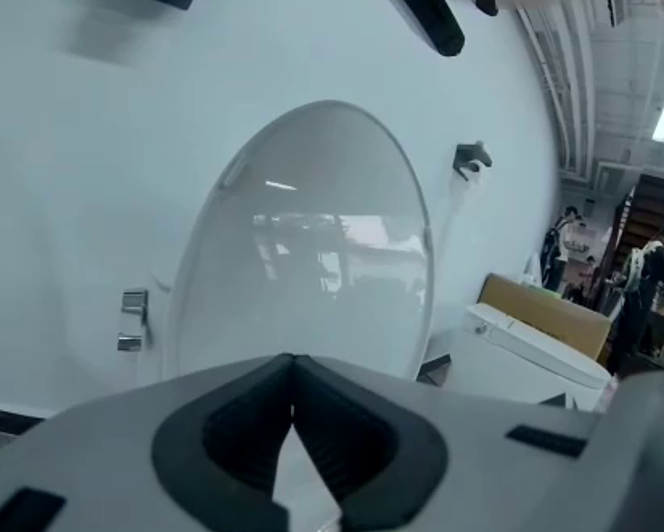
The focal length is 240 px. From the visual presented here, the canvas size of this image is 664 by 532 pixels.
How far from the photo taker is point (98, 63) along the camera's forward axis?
0.196m

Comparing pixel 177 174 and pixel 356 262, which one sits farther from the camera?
pixel 177 174

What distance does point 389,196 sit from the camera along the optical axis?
29.7cm

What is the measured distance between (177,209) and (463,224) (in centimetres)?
113.6

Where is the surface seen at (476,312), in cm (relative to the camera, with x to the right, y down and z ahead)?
(60.9, 20.1, 98.0)

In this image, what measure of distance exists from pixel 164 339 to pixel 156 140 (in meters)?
0.352

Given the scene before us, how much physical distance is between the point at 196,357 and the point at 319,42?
61.8cm

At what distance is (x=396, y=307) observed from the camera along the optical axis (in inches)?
12.97

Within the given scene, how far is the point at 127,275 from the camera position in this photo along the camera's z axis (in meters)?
0.346

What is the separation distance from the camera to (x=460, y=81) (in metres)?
0.763

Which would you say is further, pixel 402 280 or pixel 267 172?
pixel 402 280

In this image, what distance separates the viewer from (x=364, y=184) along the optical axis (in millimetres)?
265

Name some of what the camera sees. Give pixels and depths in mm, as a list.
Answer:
- lid (315, 248): 231 mm

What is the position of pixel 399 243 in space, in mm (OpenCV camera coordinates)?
(89, -29, 318)

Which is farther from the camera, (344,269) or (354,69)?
(354,69)

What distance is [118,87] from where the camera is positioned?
23.3cm

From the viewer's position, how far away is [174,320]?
153 mm

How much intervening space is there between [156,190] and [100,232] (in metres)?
0.126
